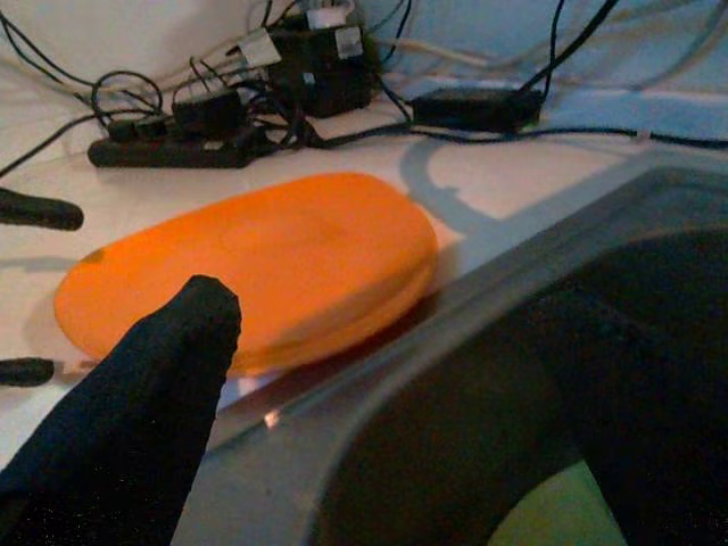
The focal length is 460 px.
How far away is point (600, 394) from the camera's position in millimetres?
78

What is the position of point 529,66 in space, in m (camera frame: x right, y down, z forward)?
(0.167, -0.200, 0.456)

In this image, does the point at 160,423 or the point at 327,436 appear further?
the point at 327,436

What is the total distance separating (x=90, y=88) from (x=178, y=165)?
0.236 metres

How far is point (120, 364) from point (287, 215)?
0.295 metres

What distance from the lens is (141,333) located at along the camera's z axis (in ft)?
0.241

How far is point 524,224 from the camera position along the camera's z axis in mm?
309

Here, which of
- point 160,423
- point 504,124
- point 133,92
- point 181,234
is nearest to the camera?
point 160,423

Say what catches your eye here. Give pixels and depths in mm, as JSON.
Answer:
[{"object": "plate", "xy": [250, 267], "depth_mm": 301}]

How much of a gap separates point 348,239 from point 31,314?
0.719 ft

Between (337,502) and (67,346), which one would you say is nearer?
(337,502)

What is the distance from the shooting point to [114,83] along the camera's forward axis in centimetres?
65.1

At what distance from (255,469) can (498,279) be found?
165 millimetres

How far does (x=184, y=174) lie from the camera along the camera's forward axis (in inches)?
20.45

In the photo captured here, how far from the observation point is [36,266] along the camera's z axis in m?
0.366

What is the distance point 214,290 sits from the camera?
0.299 ft

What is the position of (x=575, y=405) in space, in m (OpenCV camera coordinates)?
(0.040, 0.026, 0.085)

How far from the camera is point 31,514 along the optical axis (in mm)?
49
